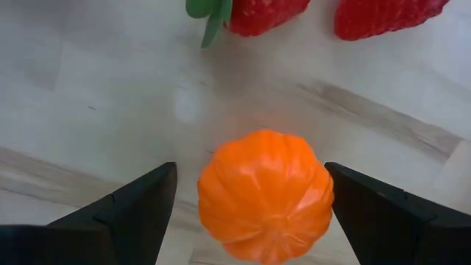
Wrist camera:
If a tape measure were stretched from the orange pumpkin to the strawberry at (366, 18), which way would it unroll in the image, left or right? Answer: right
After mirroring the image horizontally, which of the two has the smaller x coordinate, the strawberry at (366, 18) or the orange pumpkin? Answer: the strawberry
